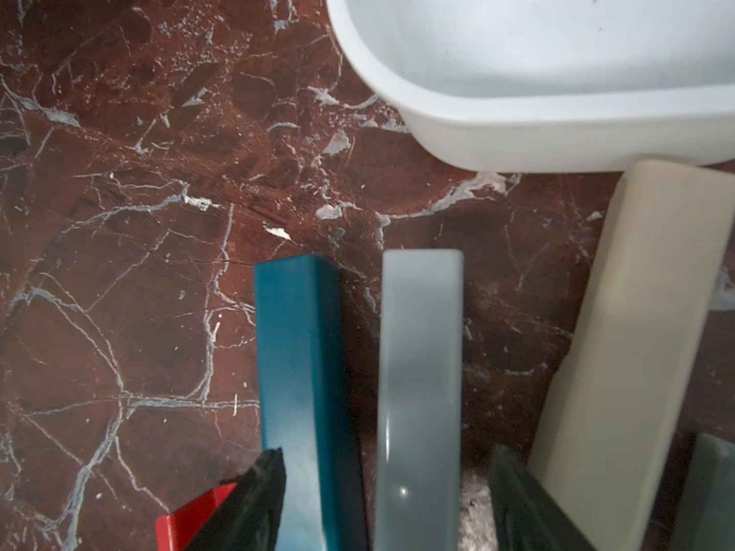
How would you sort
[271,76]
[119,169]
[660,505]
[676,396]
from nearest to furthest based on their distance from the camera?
[676,396] → [660,505] → [271,76] → [119,169]

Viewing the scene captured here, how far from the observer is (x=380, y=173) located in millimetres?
159

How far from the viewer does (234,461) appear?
6.55 inches

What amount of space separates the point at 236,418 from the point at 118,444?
0.073 meters

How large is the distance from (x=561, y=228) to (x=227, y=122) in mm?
173

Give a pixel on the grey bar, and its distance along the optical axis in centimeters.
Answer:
(420,383), 11.0 centimeters

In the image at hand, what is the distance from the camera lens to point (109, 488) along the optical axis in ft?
0.611

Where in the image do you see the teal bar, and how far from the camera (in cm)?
[299,366], 12.6 cm

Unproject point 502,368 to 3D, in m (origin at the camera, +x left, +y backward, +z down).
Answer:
(-0.054, -0.134, 0.034)

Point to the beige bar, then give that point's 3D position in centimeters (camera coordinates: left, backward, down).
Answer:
[647, 340], at (-7.8, -9.2, 1.7)

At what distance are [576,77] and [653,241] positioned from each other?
7.9 cm

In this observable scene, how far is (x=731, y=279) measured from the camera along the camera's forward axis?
0.375 ft

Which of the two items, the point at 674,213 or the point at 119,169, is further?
the point at 119,169

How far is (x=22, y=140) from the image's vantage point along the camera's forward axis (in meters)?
0.240

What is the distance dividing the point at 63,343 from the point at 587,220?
0.277 m

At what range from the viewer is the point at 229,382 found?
172mm

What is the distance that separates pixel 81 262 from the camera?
8.29 inches

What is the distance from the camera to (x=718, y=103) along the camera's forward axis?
0.067 meters

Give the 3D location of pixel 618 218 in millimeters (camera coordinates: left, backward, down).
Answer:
(-75, -99, -16)

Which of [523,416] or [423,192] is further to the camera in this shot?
[423,192]
